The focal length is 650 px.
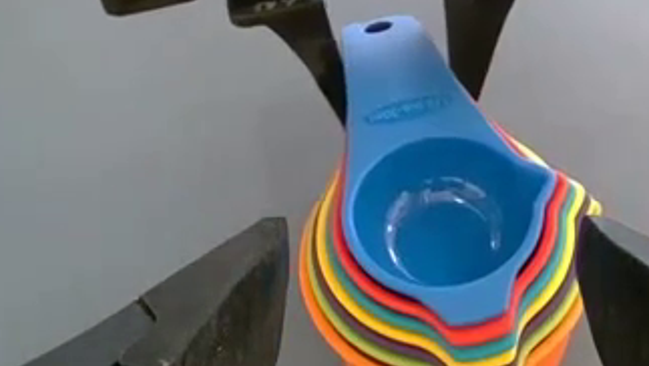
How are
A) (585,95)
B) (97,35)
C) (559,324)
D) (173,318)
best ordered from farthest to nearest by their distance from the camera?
(97,35), (585,95), (559,324), (173,318)

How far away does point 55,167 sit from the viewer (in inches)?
11.95

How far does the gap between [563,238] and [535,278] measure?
0.047 feet

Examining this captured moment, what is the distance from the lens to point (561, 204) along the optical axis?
6.53 inches

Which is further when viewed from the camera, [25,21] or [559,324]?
[25,21]

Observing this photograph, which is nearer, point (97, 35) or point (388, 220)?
point (388, 220)

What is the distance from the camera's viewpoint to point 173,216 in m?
0.272

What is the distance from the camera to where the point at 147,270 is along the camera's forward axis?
0.258 metres

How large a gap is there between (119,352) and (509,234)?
122 mm

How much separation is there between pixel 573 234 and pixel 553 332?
0.082 ft

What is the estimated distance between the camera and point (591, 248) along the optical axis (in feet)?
0.328

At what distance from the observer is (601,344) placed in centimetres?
9.8

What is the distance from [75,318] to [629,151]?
21.4 cm

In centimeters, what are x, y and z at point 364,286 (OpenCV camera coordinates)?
(1.0, 2.5, 16.1)

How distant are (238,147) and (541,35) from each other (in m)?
0.145

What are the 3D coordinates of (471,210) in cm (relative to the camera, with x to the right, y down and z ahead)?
(4.0, 0.7, 17.8)

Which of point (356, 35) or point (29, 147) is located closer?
point (356, 35)

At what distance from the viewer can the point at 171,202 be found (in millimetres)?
277

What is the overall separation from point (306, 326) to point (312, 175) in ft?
0.215

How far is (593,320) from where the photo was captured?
0.100 m

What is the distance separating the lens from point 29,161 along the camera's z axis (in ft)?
1.014

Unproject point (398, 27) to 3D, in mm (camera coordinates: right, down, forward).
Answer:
(27, -56, 237)

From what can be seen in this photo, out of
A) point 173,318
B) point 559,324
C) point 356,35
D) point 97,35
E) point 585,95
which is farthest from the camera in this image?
point 97,35
